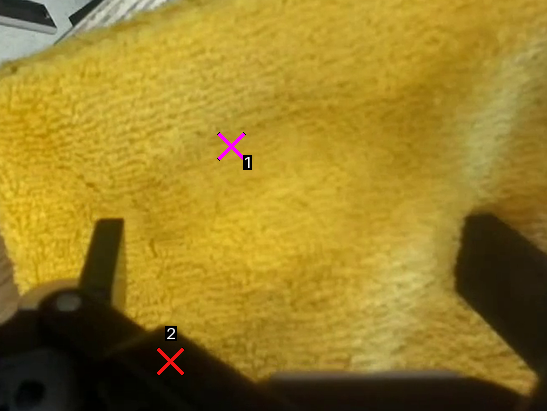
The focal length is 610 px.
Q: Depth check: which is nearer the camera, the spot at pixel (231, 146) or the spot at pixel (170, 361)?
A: The spot at pixel (170, 361)
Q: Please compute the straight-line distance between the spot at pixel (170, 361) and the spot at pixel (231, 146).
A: 8.1 centimetres
